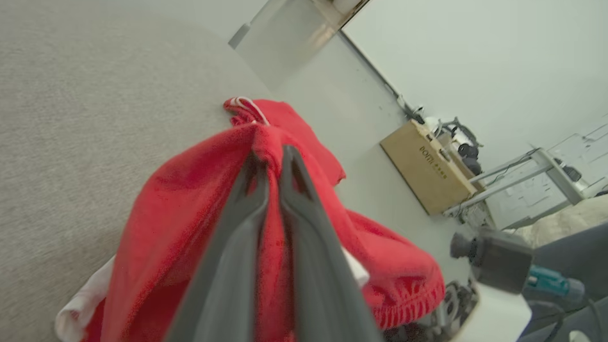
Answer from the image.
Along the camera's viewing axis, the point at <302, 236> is 7.3 centimeters out.
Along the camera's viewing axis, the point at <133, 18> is 37.2 centimeters out.
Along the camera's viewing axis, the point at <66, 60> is 24.5 centimeters out.
